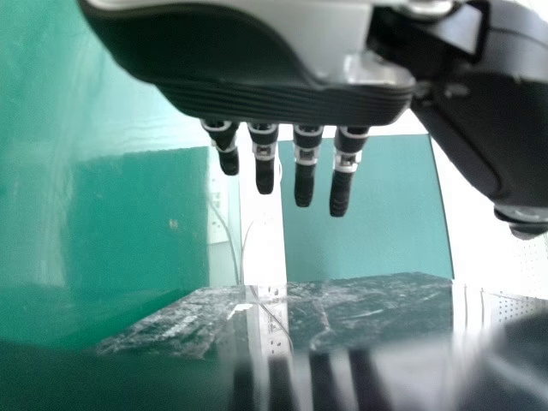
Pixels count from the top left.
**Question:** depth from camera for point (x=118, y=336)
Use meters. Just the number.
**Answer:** 0.199

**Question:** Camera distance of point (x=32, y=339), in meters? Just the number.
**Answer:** 0.147

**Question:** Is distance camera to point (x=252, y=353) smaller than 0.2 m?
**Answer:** yes

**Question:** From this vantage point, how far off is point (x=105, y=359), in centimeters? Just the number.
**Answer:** 15.6

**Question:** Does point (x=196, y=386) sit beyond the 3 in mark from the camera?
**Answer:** yes

